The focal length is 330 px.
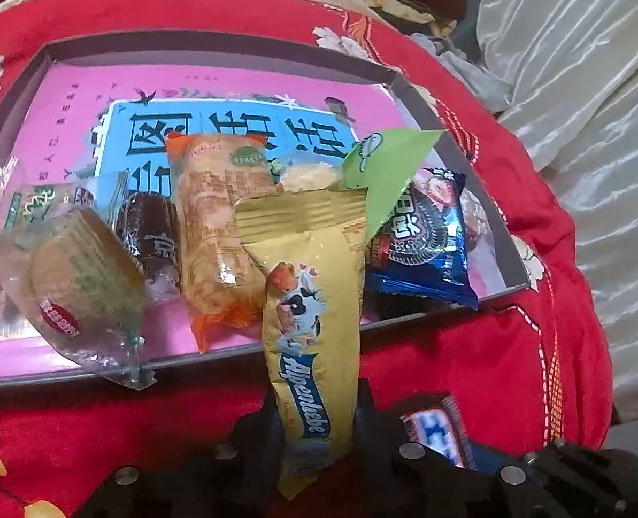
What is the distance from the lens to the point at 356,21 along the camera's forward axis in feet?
1.483

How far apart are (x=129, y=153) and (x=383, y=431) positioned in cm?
17.2

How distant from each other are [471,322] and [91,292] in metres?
0.179

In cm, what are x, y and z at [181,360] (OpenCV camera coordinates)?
(-3.9, 2.8, 8.4)

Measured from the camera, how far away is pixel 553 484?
102 millimetres

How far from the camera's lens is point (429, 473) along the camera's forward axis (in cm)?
6.1

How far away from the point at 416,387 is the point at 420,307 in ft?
0.139

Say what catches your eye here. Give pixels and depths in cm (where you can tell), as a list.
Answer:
- blue cookie pack (420, 242): 12.6 cm
- green pack (387, 172): 11.5 cm
- yellow wafer pack (313, 311): 7.9 cm
- clear-wrapped cake (78, 279)
- orange pack (217, 226): 11.5 cm

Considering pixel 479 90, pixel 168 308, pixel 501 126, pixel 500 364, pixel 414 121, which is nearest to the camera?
pixel 168 308

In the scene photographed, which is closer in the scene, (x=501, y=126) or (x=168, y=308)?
(x=168, y=308)

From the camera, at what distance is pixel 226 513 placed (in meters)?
0.054

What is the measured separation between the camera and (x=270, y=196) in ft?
0.252

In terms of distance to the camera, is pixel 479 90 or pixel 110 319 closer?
pixel 110 319

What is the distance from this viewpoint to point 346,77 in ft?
0.859

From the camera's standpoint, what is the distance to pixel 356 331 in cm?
8.7

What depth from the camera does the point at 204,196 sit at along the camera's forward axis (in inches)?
4.73

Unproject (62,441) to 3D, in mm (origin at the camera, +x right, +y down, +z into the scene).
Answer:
(-87, 56, 72)

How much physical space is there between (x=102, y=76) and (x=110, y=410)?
212mm
